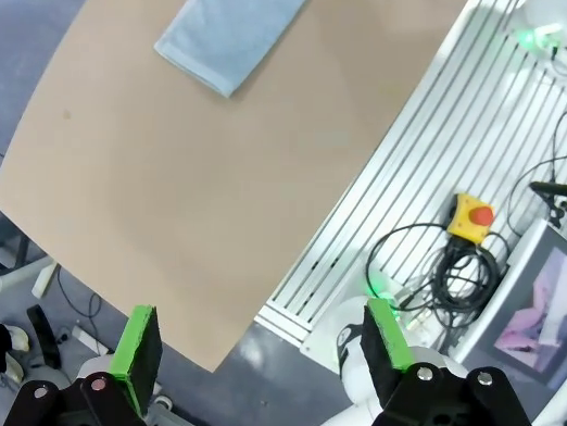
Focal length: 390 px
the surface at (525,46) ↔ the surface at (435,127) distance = 29.7 cm
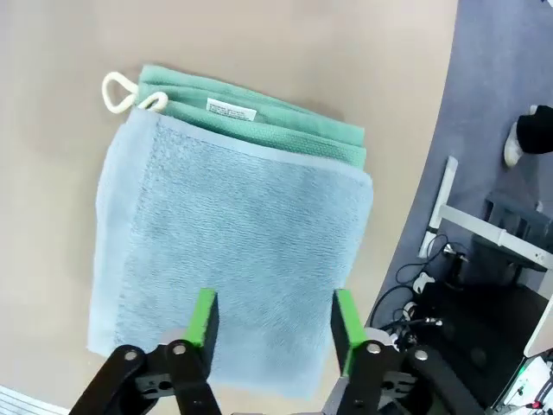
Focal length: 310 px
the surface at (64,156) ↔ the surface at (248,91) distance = 15.0 cm
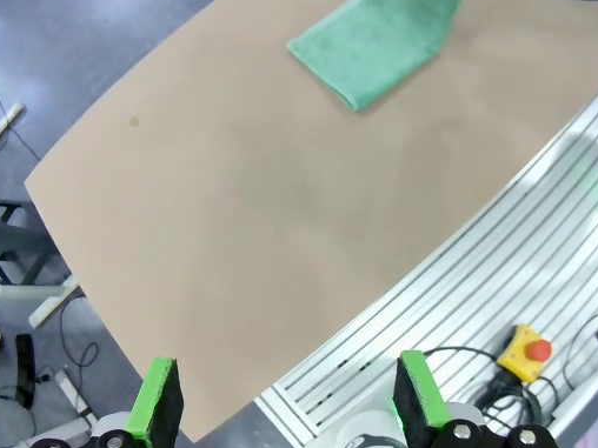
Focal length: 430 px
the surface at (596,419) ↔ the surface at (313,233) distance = 62.8 cm
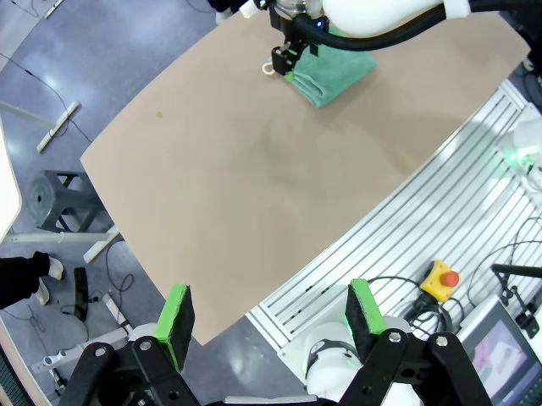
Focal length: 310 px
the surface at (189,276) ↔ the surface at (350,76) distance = 57.1 cm
